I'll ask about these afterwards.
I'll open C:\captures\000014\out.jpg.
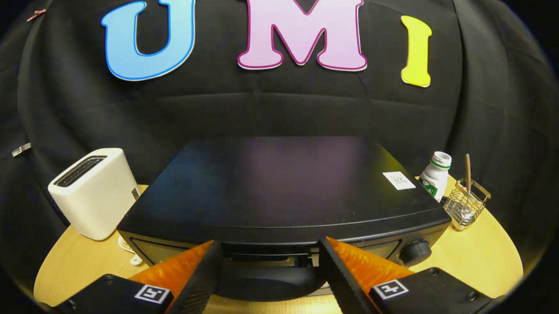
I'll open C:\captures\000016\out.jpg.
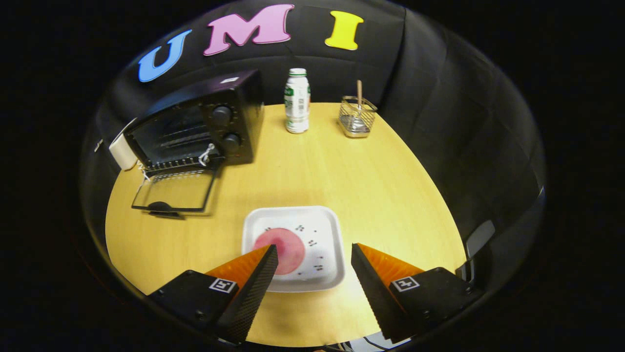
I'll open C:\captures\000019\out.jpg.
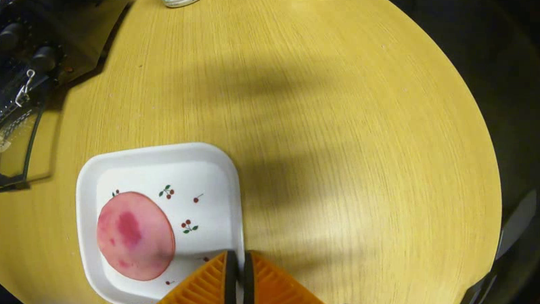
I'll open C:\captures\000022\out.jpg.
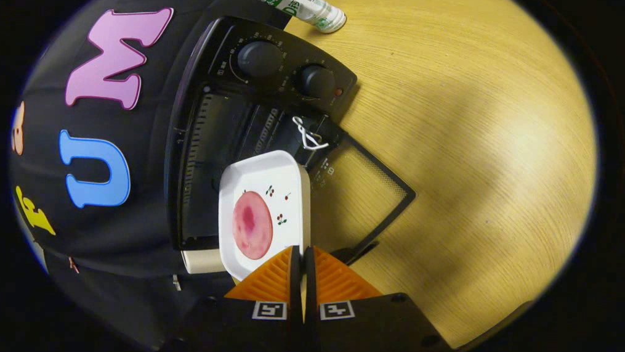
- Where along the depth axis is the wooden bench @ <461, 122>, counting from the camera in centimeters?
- In camera coordinates, the wooden bench @ <461, 122> has a depth of 15.0 cm.
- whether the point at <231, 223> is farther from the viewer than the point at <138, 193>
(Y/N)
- N
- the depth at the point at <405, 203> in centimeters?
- The picture puts the point at <405, 203> at a depth of 19.5 cm.
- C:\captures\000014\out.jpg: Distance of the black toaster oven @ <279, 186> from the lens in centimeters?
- Measured from the camera, the black toaster oven @ <279, 186> is 21.6 cm away.
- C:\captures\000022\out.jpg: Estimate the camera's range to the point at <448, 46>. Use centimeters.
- The distance from the camera to the point at <448, 46> is 13.8 cm.
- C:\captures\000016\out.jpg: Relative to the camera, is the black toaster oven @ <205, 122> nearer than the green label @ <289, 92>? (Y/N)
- Y
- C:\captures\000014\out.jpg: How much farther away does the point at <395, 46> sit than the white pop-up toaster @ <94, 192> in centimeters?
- Depth-wise, the point at <395, 46> exceeds the white pop-up toaster @ <94, 192> by 23.1 cm.
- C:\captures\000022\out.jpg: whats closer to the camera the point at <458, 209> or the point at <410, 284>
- When the point at <458, 209> and the point at <410, 284> are compared by distance to the camera, the closer is the point at <458, 209>.
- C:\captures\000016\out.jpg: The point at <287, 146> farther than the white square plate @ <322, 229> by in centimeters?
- The additional distance from the camera to the point at <287, 146>, beyond the white square plate @ <322, 229>, is 12.1 cm.
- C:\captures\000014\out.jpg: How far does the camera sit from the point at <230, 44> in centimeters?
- Seen from the camera, the point at <230, 44> lies at a depth of 45.9 cm.
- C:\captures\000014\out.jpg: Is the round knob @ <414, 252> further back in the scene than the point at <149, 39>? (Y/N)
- N
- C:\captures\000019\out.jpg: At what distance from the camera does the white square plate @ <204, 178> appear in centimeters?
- The picture puts the white square plate @ <204, 178> at a depth of 16.9 cm.
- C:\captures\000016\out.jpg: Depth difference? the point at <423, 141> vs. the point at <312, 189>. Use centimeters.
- From the viewpoint, the point at <423, 141> is farther than the point at <312, 189> by approximately 39.2 cm.
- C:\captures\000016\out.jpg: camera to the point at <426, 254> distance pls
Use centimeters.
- The range from the camera to the point at <426, 254> is 22.5 cm.
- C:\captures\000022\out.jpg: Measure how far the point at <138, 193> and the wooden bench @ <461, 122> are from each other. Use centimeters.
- Between the point at <138, 193> and the wooden bench @ <461, 122>, the distance is 87.0 cm.
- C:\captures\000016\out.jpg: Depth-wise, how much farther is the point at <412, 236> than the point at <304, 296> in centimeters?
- Compared with the point at <304, 296>, the point at <412, 236> is farther from the lens by 6.8 cm.
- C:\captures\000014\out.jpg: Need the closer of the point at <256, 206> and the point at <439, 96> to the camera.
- Between the point at <256, 206> and the point at <439, 96>, the one more in the foreground is the point at <256, 206>.
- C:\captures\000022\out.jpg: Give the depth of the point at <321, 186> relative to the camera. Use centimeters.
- Seen from the camera, the point at <321, 186> lies at a depth of 28.0 cm.
